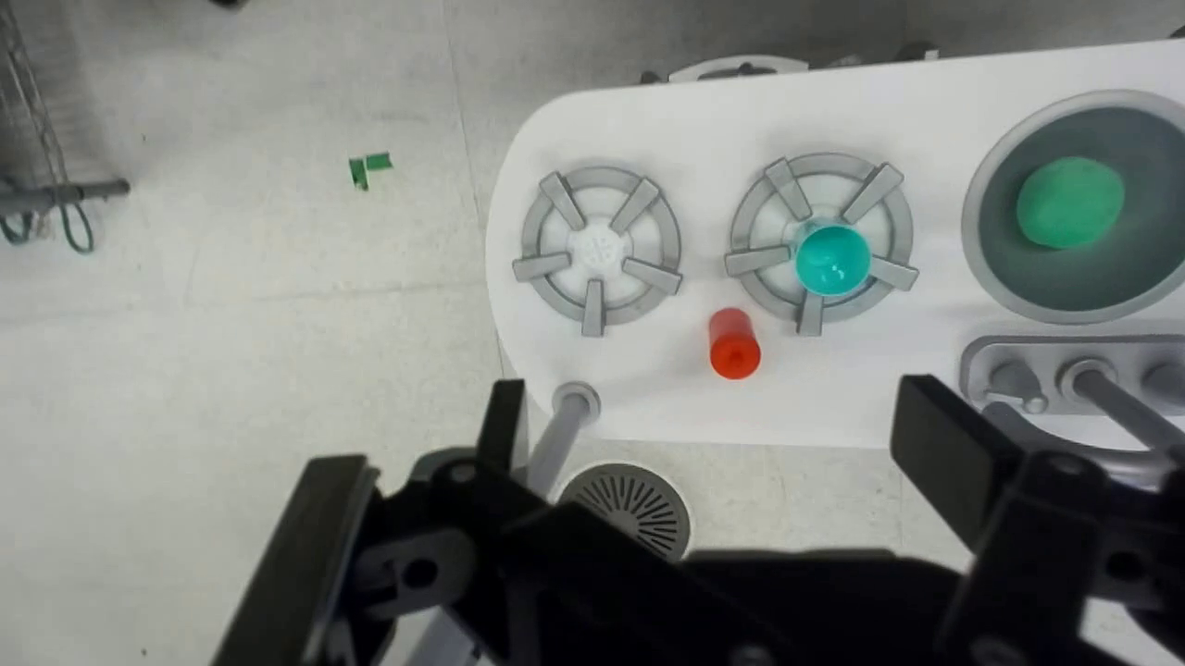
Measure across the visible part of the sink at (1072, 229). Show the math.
Actual span ≈ 17.0 cm
Opposite edges: (1072, 98), (1072, 323)
Apparent span = 323 - 98 = 225 px
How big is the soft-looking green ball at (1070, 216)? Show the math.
Actual span ≈ 6.9 cm
Opposite edges: (1070, 156), (1070, 249)
Apparent span = 249 - 156 = 93 px
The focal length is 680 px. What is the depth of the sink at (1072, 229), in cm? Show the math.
Depth = focal length × actual span / apparent span = 680 × 17.0 / 225 = 51.4 cm
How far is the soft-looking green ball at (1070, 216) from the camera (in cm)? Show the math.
Depth = focal length × actual span / apparent span = 680 × 6.9 / 93 = 50.5 cm
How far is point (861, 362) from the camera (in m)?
0.574
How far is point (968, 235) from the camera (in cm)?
53.0
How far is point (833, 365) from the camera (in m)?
0.580
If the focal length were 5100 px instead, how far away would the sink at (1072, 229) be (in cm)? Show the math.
Depth = focal length × actual span / apparent span = 5100 × 17.0 / 225 = 385.3 cm
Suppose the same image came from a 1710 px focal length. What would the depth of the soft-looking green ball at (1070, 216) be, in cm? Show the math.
Depth = focal length × actual span / apparent span = 1710 × 6.9 / 93 = 126.9 cm
